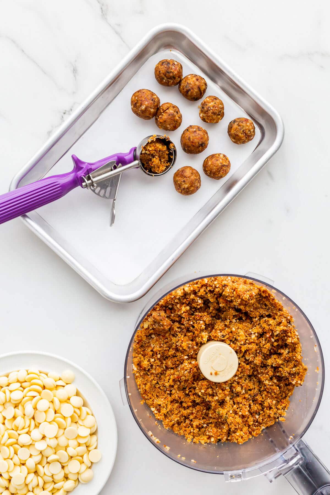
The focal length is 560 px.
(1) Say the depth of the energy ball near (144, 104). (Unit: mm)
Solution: 524 millimetres from the camera.
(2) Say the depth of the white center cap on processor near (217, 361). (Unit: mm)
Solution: 496 millimetres from the camera.
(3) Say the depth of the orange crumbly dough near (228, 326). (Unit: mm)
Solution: 514 millimetres from the camera.
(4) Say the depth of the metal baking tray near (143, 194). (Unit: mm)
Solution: 549 millimetres from the camera.
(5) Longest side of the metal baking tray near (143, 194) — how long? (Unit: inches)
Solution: That's around 9.8 inches.
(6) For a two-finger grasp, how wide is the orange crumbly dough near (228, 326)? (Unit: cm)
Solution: That'd be about 15.3 centimetres.
